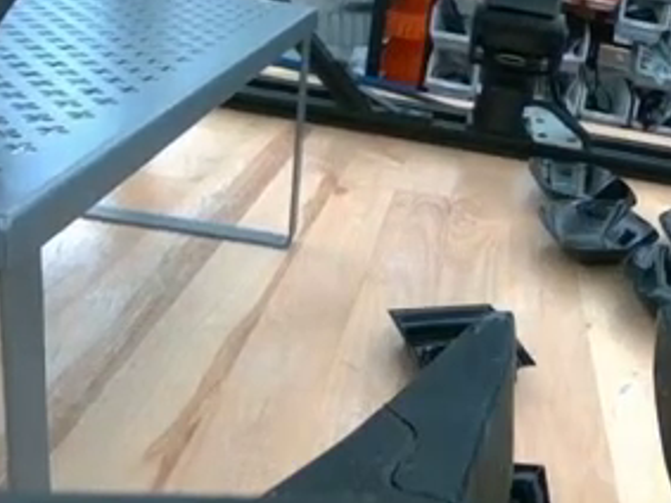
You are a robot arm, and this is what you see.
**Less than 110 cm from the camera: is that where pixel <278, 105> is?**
Yes

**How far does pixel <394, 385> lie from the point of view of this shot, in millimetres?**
395 mm

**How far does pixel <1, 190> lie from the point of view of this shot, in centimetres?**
20 cm

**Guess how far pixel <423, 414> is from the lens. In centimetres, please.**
7 cm

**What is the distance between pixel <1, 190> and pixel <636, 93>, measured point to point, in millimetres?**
2291 mm

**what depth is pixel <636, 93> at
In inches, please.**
87 in

